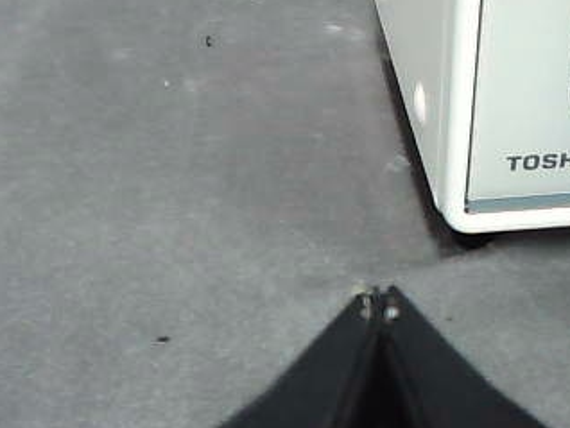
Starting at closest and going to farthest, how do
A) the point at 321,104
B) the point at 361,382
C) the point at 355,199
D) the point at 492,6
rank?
the point at 361,382, the point at 492,6, the point at 355,199, the point at 321,104

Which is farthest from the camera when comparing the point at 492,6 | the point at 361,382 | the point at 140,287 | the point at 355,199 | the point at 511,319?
the point at 355,199

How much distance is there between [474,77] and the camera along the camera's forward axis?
25.1cm

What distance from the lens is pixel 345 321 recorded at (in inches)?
4.60

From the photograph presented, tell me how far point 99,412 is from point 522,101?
0.548ft

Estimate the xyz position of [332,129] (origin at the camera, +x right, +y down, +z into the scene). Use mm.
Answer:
(23, -41, 396)

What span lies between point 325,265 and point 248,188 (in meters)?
0.063

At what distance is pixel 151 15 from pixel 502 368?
1.123ft

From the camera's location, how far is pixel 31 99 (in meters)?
0.438

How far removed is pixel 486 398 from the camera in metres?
0.092

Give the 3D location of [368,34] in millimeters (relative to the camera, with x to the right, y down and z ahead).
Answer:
(50, -108, 480)

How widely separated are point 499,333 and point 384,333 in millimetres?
183

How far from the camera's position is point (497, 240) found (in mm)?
321

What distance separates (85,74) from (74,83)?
0.012 m

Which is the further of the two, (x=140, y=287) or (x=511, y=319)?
(x=140, y=287)

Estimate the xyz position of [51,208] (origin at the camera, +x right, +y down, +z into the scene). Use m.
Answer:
(-0.098, -0.003, 0.359)

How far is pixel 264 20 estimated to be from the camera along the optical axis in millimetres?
505

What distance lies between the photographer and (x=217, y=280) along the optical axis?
31.5 centimetres

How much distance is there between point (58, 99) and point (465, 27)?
26.1 cm

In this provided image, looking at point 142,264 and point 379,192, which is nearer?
point 142,264

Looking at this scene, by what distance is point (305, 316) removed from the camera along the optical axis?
0.973 feet

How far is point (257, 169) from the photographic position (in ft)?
1.222

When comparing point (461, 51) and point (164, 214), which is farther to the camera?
point (164, 214)
